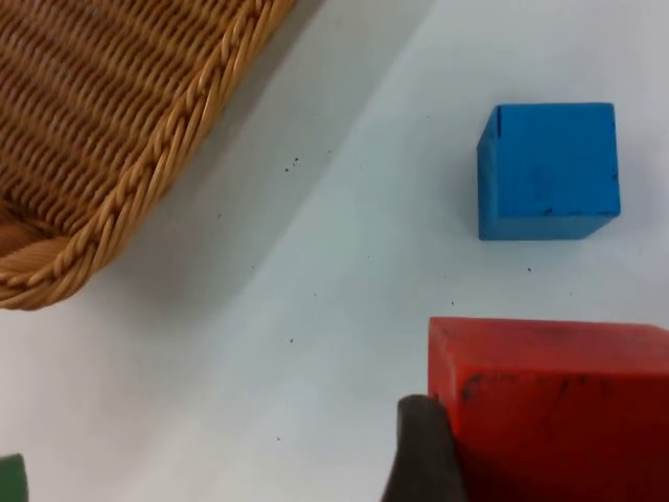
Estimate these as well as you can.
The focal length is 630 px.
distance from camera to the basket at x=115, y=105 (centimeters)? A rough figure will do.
32

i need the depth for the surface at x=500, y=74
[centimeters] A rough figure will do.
33

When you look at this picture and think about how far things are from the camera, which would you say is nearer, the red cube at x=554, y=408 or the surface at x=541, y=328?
red cube at x=554, y=408

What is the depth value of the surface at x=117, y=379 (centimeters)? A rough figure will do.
31

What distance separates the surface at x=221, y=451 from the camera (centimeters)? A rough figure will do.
30

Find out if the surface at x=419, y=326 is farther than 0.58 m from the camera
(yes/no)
no

